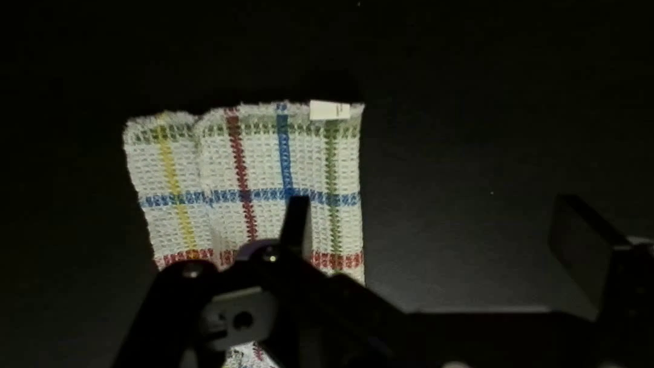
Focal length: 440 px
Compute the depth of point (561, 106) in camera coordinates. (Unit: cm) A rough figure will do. about 27 cm
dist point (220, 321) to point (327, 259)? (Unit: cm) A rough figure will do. about 19 cm
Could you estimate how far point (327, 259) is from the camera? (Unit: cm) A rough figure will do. about 30 cm
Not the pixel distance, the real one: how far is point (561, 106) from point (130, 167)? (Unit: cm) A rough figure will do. about 27 cm
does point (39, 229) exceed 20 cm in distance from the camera yep
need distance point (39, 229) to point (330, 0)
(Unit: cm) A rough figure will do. about 24 cm
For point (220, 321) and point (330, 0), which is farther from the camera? point (330, 0)
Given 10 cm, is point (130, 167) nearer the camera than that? nope
